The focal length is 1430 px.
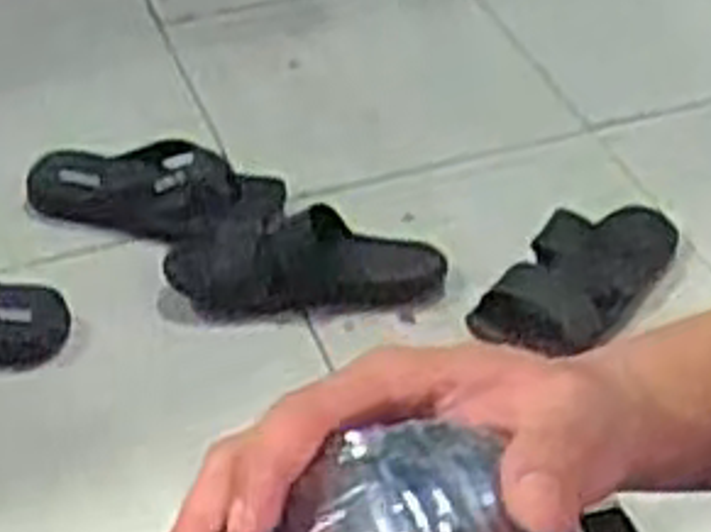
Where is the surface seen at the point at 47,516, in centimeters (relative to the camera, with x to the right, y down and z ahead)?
(-26.2, 21.3, 121.2)

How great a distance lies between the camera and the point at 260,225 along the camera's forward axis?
57.10 inches

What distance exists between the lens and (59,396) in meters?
1.315

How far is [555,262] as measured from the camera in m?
1.415

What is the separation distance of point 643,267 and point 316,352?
356 millimetres

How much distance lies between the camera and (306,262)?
4.666ft

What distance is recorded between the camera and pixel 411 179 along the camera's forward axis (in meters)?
1.520

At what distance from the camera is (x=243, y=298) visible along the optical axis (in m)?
1.396

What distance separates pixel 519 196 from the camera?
1.484 meters

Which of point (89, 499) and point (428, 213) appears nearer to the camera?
point (89, 499)

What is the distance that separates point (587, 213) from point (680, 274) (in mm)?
110

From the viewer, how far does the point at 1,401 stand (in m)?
1.301

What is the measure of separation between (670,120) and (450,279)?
36.2cm

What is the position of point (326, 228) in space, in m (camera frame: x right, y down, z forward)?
(-0.030, -0.038, 1.445)

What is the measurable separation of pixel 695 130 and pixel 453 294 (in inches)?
14.86

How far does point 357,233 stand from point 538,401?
1.053 m

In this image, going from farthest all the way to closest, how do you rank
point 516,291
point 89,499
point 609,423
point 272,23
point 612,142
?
point 272,23
point 612,142
point 516,291
point 89,499
point 609,423

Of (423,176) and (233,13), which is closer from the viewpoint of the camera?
(423,176)

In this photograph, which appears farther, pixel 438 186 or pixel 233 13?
pixel 233 13

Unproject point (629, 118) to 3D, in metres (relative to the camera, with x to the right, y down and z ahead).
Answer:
(0.304, -0.164, 1.605)

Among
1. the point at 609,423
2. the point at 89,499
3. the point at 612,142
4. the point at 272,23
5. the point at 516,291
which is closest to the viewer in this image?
the point at 609,423

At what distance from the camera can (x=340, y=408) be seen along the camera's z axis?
0.413m

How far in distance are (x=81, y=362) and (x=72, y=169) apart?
259 mm
